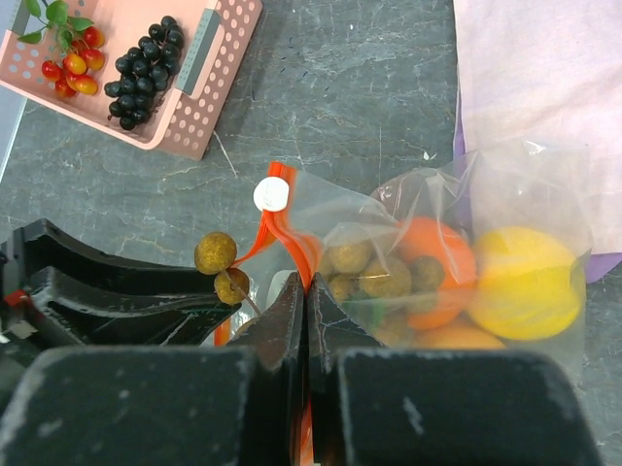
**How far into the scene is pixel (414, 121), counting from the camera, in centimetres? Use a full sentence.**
Pixel (414, 121) has a depth from the camera of 35.5 centimetres.

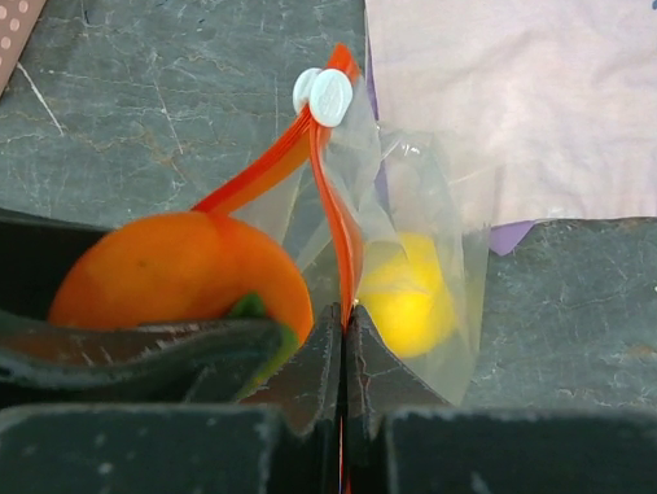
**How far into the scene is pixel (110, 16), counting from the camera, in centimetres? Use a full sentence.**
Pixel (110, 16) has a depth from the camera of 39.2 centimetres.

